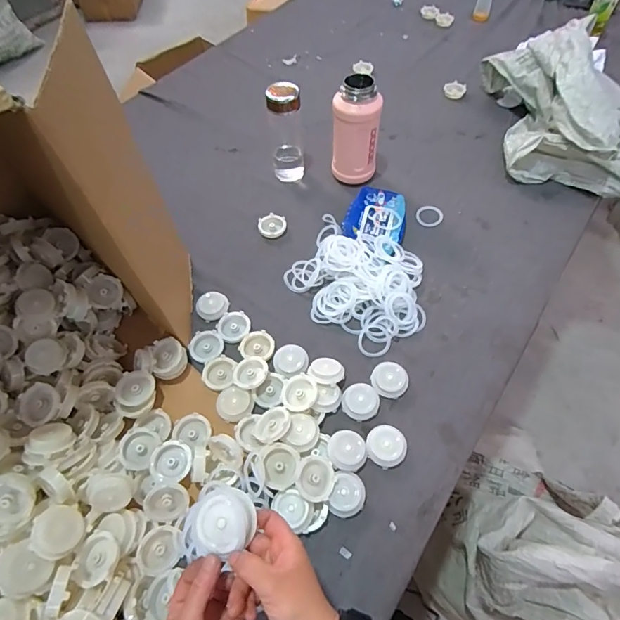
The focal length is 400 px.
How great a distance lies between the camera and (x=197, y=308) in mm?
751

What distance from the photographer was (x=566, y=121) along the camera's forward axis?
0.84m

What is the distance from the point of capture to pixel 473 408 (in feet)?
2.10

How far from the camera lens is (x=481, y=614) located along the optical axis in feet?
2.57

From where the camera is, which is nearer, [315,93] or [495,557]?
[495,557]

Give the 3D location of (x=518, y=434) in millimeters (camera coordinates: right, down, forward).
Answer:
(624, 371, 1206)

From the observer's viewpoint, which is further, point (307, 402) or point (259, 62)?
point (259, 62)

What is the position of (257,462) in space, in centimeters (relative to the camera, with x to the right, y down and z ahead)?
(-7.4, 21.5, 56.8)

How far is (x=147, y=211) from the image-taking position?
2.092 ft

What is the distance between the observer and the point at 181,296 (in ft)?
2.43

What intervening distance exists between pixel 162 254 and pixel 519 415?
1263 millimetres

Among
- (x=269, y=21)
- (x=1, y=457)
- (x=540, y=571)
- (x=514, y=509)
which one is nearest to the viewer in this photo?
(x=1, y=457)

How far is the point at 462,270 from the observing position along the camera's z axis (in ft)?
2.62

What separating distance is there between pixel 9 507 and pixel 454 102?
4.221ft

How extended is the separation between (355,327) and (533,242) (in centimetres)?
42.4

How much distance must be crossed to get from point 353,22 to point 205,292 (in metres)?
1.19

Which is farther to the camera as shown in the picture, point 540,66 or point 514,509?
point 540,66

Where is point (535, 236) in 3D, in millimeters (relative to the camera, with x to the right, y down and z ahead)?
(465, -152, 831)

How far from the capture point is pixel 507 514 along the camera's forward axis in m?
0.72

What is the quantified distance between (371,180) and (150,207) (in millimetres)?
527

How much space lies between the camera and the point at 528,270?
0.78 m

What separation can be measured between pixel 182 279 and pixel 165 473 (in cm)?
33.8

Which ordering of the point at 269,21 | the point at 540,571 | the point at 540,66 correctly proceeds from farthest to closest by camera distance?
1. the point at 269,21
2. the point at 540,66
3. the point at 540,571
